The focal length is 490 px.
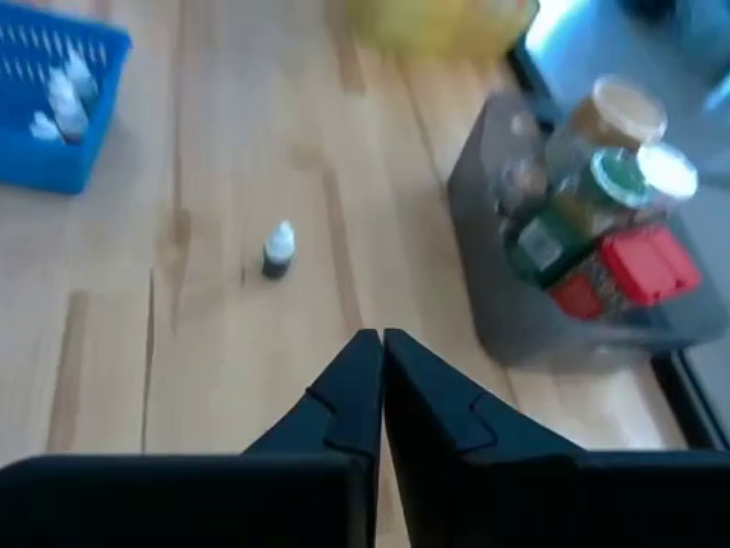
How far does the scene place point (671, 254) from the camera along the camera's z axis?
32.5 cm

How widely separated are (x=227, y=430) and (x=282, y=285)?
9.8cm

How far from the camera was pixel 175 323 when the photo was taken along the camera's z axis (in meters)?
0.288

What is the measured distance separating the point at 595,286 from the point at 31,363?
333 millimetres

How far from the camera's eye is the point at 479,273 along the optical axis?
0.354 m

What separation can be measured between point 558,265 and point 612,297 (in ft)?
0.135

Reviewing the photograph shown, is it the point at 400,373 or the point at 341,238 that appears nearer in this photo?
the point at 400,373

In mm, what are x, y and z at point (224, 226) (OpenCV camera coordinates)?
(-96, -33, 334)

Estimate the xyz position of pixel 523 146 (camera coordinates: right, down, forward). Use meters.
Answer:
(0.122, -0.098, 0.386)

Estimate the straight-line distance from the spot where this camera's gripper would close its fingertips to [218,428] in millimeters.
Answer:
190

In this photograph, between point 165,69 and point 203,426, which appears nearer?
point 203,426

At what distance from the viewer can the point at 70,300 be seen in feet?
0.902

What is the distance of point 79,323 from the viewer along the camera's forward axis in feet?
0.886

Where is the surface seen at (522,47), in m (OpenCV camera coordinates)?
(0.175, -0.252, 0.556)

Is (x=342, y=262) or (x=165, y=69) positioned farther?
(x=165, y=69)

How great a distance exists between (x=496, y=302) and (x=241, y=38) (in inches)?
12.93

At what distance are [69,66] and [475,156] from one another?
0.931 ft

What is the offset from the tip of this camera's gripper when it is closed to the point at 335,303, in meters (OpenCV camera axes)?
(-0.026, 0.002, 0.220)

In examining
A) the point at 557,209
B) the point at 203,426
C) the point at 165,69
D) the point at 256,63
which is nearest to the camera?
the point at 203,426

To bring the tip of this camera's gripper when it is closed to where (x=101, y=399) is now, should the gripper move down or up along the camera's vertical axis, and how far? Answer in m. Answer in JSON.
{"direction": "down", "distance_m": 0.048}

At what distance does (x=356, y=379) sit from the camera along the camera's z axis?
7.9cm

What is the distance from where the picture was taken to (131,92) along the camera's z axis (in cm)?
37.0

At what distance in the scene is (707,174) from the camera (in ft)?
7.545

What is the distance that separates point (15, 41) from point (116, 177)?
0.110 metres

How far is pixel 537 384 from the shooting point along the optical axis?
0.346 m

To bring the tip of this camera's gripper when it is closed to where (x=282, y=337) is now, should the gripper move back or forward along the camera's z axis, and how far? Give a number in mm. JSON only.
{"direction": "forward", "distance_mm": 195}

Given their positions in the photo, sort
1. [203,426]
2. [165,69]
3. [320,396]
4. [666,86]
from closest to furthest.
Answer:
[320,396] → [203,426] → [165,69] → [666,86]
